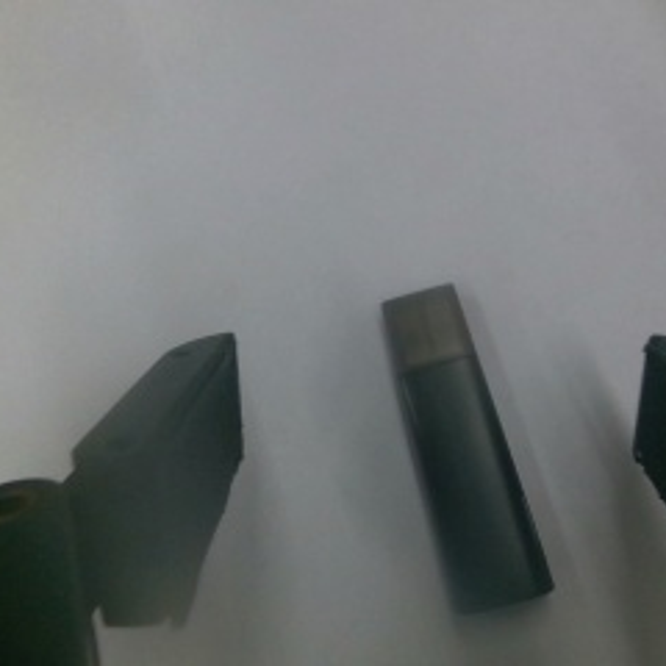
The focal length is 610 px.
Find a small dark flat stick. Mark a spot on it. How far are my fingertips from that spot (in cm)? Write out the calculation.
Where the fingertips would meet: pixel (432, 367), depth ≈ 11.2 cm
Small dark flat stick: pixel (464, 448), depth ≈ 11.6 cm
Forward = object depth - fingertip depth = 11.6 - 11.2 = 0.4 cm
Right of the fingertips ≈ 0.7 cm
Down from the fingertips ≈ 1.6 cm
Straight-line distance = √(forward² + right² + down²) = √(0.4² + 0.7² + 1.6²) = 1.8 cm
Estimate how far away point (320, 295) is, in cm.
13.7
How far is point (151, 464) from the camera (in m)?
0.07
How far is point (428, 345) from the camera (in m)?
0.12
